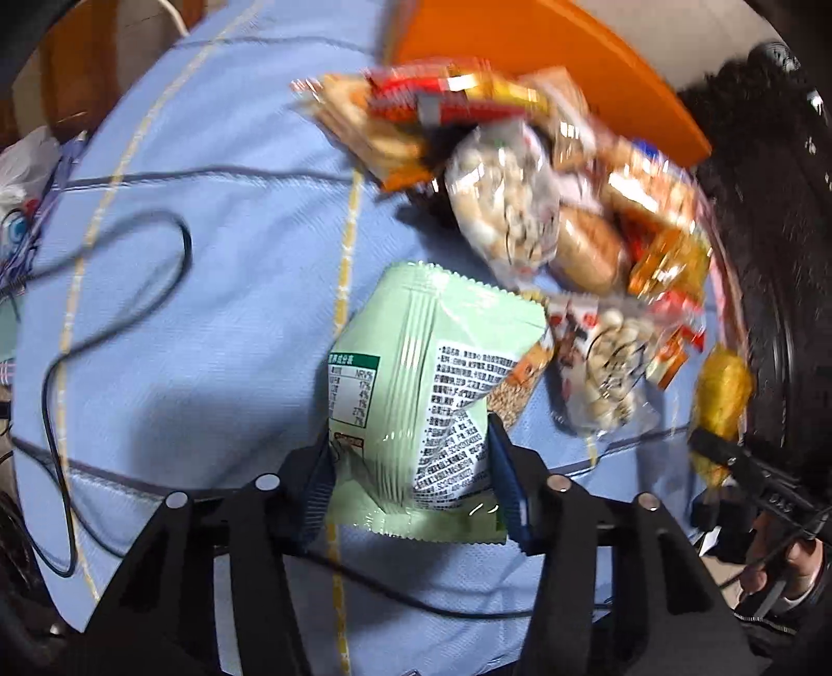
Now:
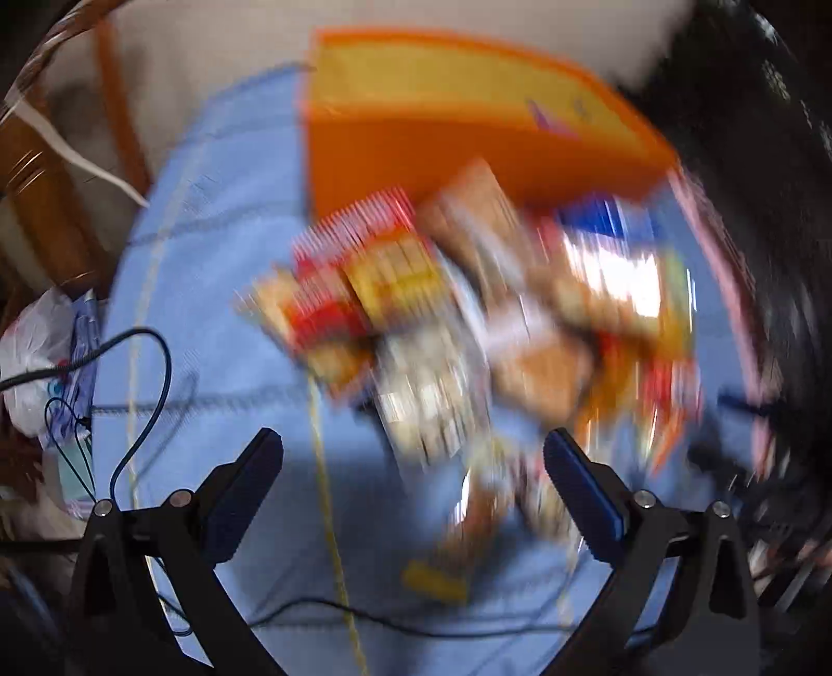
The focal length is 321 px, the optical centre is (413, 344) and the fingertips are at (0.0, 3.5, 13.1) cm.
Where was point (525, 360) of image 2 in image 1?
[580, 220]
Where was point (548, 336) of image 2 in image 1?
[599, 215]
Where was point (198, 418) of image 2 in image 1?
[204, 183]
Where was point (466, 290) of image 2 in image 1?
[539, 147]
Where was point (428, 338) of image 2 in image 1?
[506, 153]
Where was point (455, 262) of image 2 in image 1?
[531, 126]
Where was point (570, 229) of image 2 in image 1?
[631, 143]
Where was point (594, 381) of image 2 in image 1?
[630, 267]
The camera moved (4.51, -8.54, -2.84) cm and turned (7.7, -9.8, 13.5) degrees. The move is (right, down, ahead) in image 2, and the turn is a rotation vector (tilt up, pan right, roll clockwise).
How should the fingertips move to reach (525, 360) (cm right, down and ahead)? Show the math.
Same point in image 1: (580, 220)
Lens distortion: too large to triangulate
Estimated depth ≈ 17.8 cm
Right of the camera ≈ 6.5 cm
Down from the camera ≈ 0.9 cm
From the fingertips = (right, down, depth) − fingertips = (6.5, 0.9, 17.8) − (0.0, 3.5, 13.1) = (6.5, -2.6, 4.7) cm
If I closed now, would that point be between the fingertips? no
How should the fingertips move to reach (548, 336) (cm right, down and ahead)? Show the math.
Same point in image 1: (599, 215)
Lens distortion: too large to triangulate
Estimated depth ≈ 18.4 cm
Right of the camera ≈ 8.3 cm
Down from the camera ≈ -0.4 cm
From the fingertips = (right, down, depth) − fingertips = (8.3, -0.4, 18.4) − (0.0, 3.5, 13.1) = (8.3, -3.9, 5.3) cm
If I closed now, would that point be between the fingertips? no
